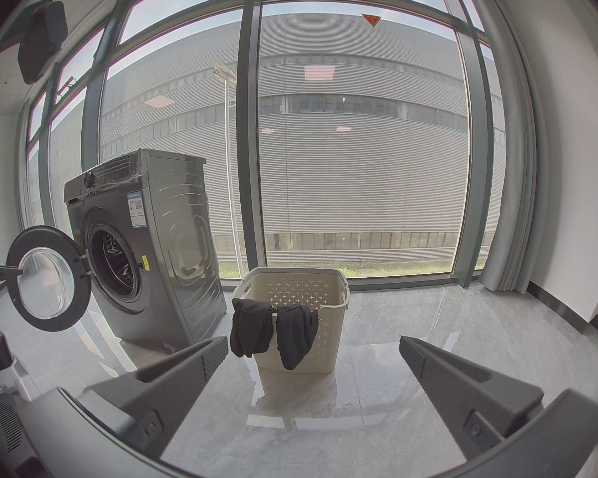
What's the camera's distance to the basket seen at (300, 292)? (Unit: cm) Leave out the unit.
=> 78.1
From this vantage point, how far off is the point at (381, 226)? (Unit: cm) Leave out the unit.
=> 111.0
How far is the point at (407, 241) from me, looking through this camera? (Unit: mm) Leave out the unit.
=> 1132
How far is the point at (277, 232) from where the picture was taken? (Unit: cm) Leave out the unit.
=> 115.8
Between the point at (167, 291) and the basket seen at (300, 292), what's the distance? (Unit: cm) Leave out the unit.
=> 51.9
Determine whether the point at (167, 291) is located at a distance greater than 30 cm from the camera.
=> yes
